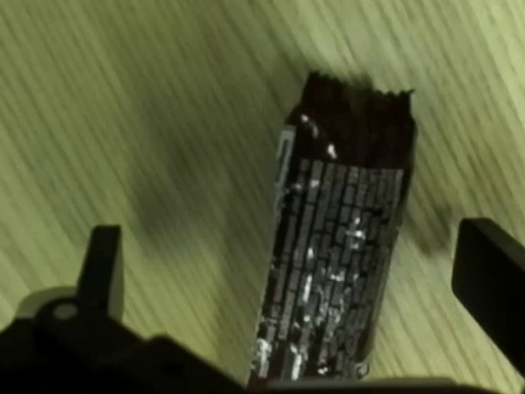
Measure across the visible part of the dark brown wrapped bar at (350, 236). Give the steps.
True size ≈ 2.9 cm
Edge pixels: (275, 227), (395, 242)
Size in pixels = sqrt((395 - 275)^2 + (242 - 227)^2) = 121 px
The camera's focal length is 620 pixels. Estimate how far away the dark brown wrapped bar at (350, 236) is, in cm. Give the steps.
Depth = focal length * true size / size in pixels = 620 * 2.9 / 121 = 14.9 cm
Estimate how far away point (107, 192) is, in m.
0.169
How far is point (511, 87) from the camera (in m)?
0.159
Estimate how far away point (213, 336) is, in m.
0.182
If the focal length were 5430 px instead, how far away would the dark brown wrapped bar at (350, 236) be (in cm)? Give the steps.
Depth = focal length * true size / size in pixels = 5430 * 2.9 / 121 = 130.1 cm
